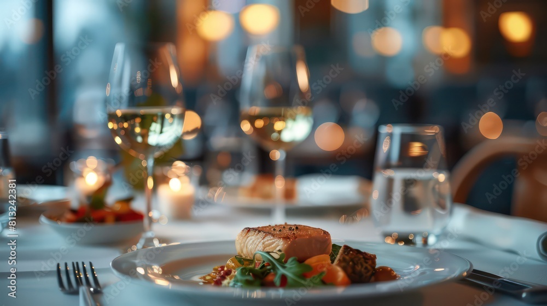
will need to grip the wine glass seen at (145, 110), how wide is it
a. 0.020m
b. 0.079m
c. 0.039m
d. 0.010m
b
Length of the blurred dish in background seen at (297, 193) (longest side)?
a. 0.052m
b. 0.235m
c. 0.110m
b
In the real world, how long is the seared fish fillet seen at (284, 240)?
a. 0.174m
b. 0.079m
b
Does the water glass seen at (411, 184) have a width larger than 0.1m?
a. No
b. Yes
a
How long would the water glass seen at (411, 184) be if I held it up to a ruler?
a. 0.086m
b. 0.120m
b
